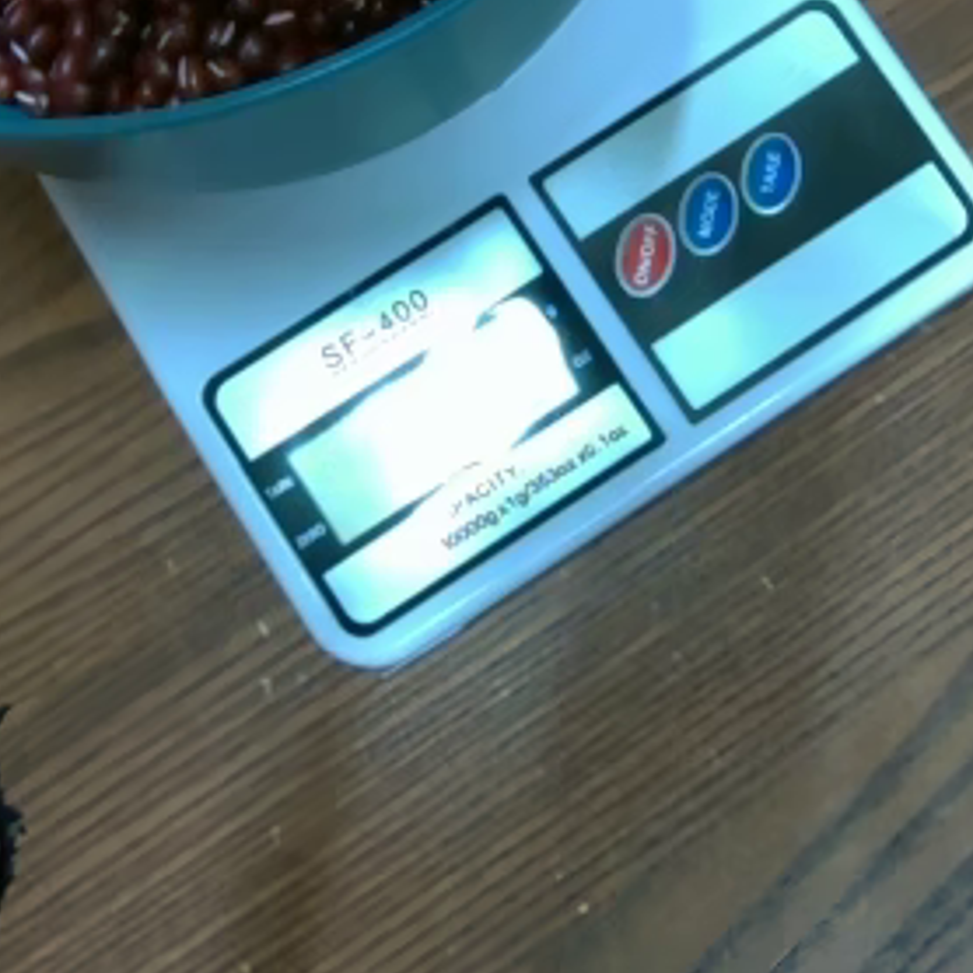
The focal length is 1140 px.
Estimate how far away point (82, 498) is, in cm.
22.9
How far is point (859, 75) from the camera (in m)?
0.217
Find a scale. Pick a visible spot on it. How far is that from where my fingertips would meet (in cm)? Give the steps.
Where the fingertips would meet: pixel (554, 791), depth: about 9.5 cm
Scale: pixel (470, 334), depth: about 21.2 cm
Forward = object depth - fingertip depth = 21.2 - 9.5 = 11.7 cm
Right of the fingertips: about -1.7 cm
Down from the fingertips: about -4.4 cm
Total distance = sqrt(forward^2 + right^2 + down^2) = sqrt(11.7^2 + (-1.7)^2 + (-4.4)^2) = 12.6 cm
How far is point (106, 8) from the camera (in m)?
0.192
